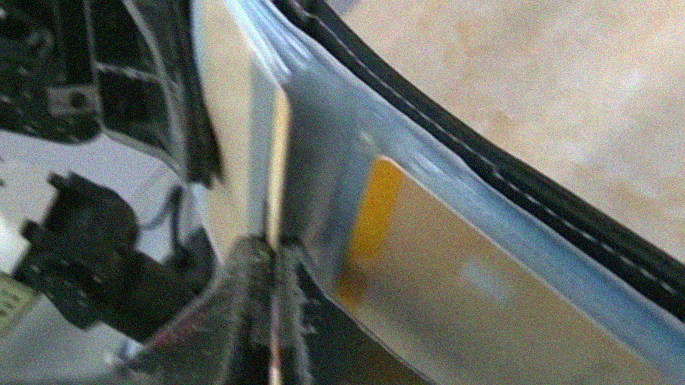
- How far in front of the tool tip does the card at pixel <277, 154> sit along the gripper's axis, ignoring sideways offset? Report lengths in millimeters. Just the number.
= 9
